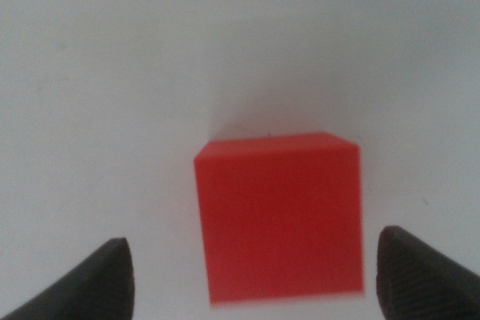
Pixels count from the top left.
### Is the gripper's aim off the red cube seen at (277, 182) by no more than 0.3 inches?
No

